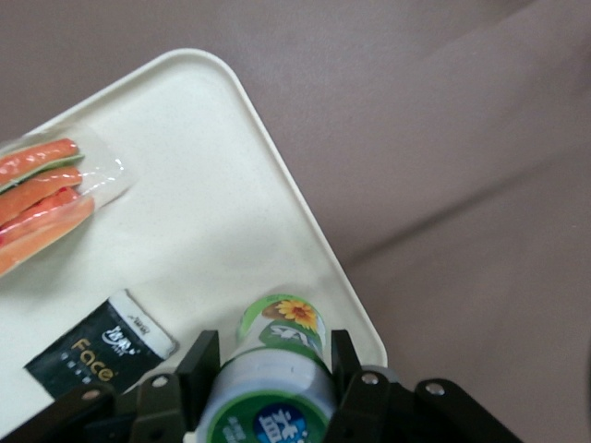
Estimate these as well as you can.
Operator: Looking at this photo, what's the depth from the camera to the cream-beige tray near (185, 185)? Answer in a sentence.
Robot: From where the picture was taken, the cream-beige tray near (185, 185) is about 23.7 cm away.
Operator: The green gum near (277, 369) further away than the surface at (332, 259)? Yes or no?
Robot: no
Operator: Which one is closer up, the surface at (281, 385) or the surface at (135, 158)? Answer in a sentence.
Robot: The nearer to the camera, of the surface at (281, 385) and the surface at (135, 158), is the surface at (281, 385).
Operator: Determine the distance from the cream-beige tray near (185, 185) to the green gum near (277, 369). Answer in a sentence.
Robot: Going straight from the cream-beige tray near (185, 185) to the green gum near (277, 369) covers 15.2 cm.
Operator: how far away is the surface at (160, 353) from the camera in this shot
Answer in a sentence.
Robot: The distance from the camera to the surface at (160, 353) comes out to 23.4 cm.
